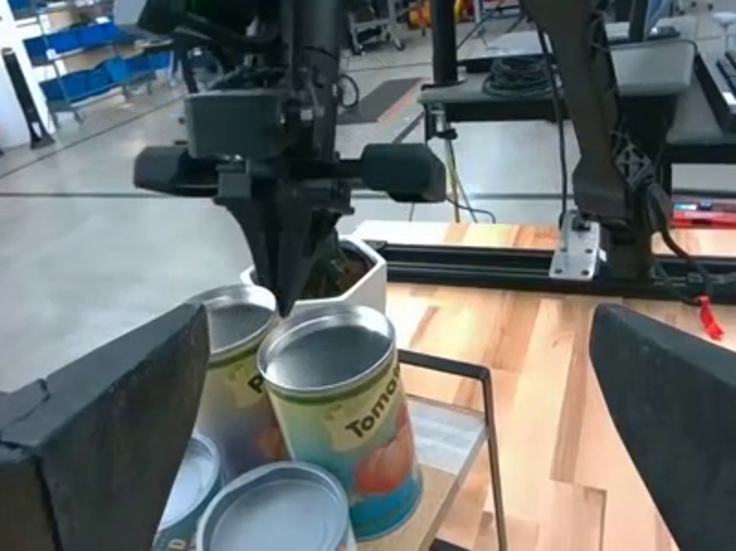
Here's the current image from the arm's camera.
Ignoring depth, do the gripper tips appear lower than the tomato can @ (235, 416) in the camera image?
no
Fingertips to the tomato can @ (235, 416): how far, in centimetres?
22.4
